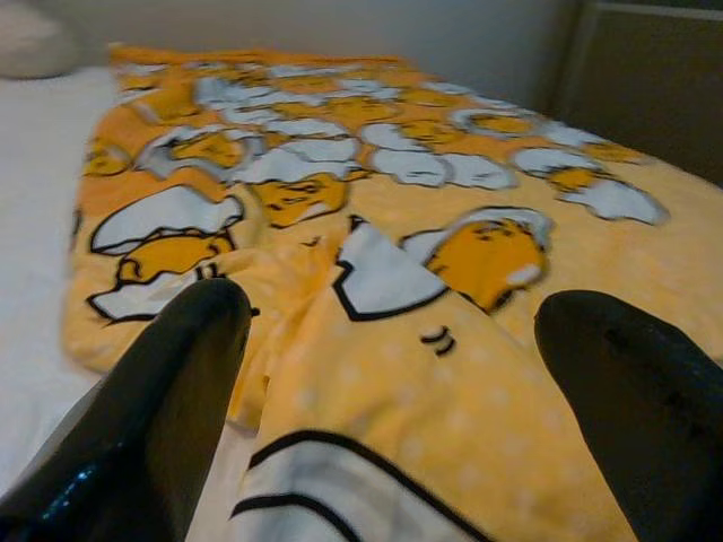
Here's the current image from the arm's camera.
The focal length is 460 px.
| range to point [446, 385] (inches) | 9.7 |
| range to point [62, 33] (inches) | 36.3 |
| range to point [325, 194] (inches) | 20.4 |
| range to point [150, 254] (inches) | 15.5 |
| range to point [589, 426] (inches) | 3.4 |
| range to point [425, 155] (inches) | 25.8 |
